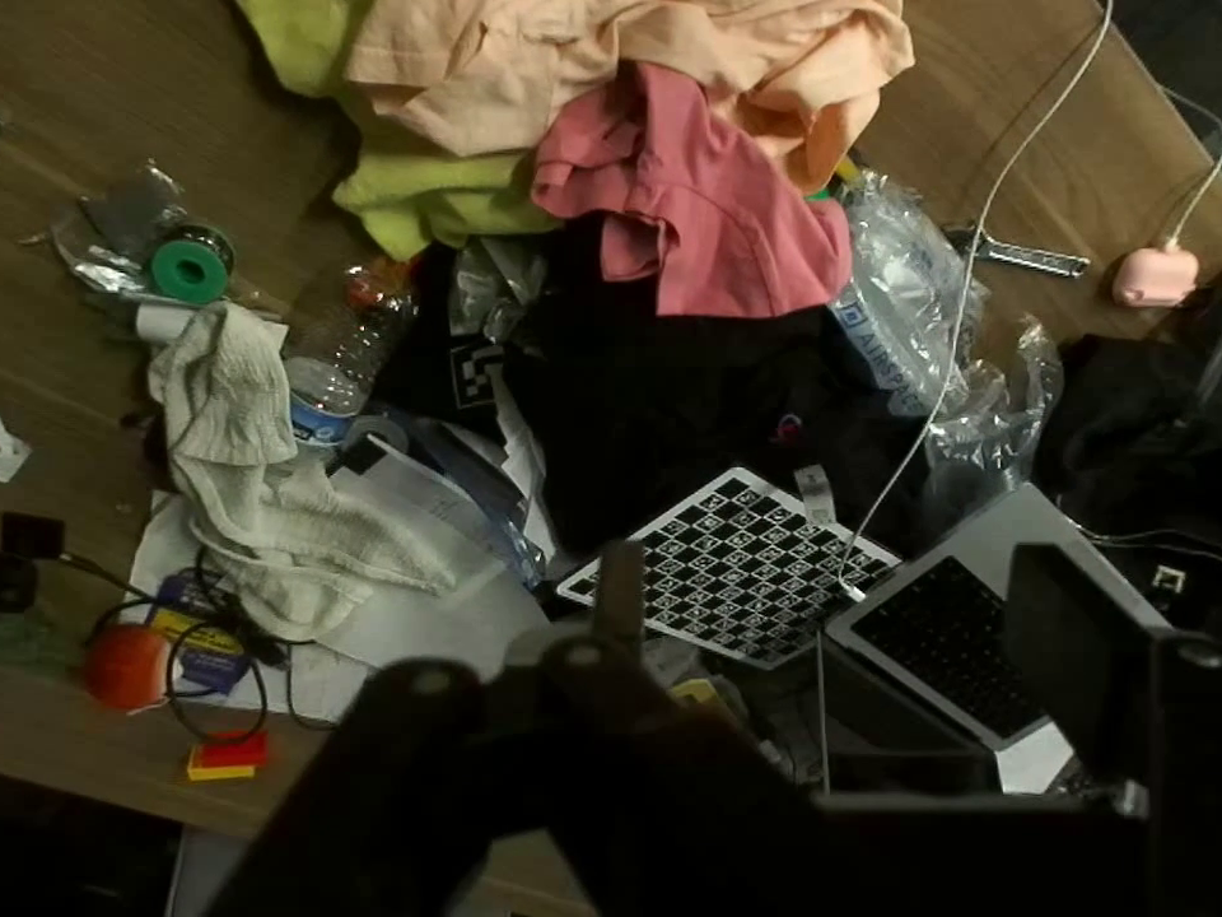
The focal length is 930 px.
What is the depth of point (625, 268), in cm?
62.2
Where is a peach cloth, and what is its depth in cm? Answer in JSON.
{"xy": [471, 68], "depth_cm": 55.9}
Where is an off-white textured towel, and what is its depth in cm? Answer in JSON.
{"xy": [307, 543], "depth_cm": 81.2}
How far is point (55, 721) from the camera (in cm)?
94.9
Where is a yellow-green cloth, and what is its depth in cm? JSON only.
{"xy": [427, 195], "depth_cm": 65.3}
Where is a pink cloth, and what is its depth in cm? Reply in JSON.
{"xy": [647, 161], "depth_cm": 58.4}
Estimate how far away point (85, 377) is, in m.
0.73
